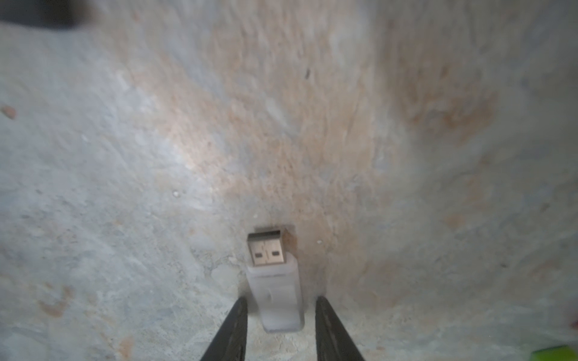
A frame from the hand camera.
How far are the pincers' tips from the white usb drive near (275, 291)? Approx. 13 mm
